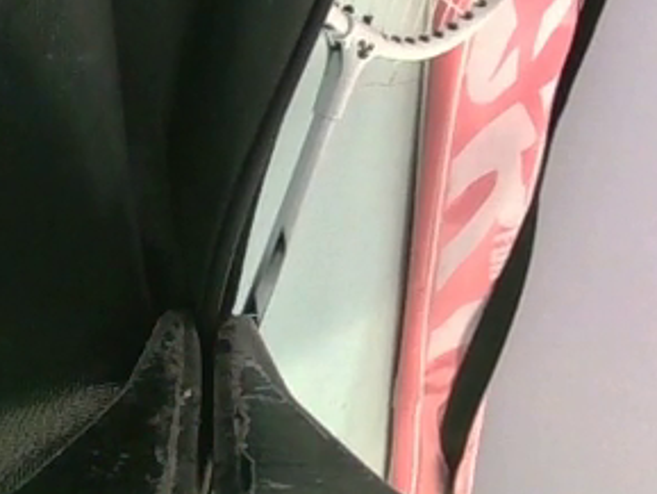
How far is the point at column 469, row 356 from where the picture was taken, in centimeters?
About 57.6cm from the camera.
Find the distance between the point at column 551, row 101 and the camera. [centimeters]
Looks like 56.5cm.
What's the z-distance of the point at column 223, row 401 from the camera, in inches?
The depth is 4.3in.
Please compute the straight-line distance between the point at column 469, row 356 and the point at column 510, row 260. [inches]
Estimated: 2.4in.
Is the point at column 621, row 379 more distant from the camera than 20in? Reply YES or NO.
YES.
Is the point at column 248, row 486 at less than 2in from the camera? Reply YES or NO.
NO.
